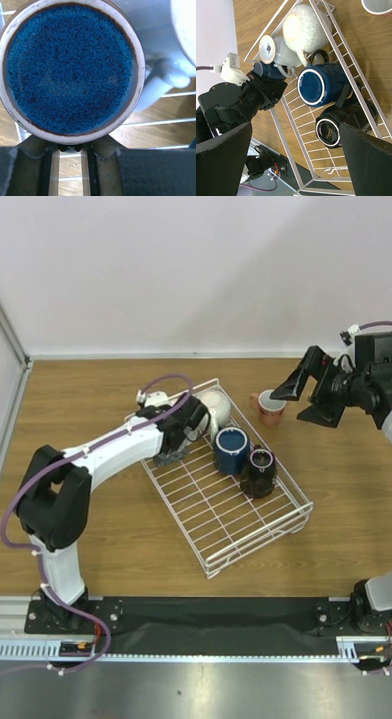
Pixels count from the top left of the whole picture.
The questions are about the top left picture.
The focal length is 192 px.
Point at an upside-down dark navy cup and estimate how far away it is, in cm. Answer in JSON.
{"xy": [69, 66], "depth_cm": 7.9}
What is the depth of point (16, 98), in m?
0.080
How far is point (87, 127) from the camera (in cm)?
8.0
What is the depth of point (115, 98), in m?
0.080
